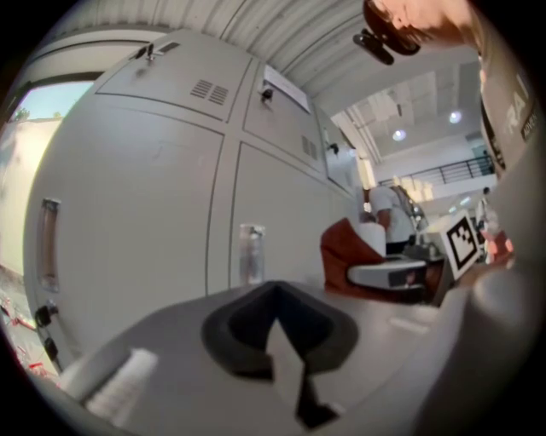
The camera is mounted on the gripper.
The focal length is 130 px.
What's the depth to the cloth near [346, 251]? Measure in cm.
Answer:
14.3 cm
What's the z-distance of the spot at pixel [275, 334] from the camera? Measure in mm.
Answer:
191 mm
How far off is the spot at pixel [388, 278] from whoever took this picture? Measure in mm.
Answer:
107 mm
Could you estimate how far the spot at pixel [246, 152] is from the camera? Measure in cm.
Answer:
21.0 cm
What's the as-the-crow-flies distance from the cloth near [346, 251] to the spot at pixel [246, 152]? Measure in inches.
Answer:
8.6 in
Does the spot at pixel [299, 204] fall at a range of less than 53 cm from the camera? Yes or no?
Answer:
yes
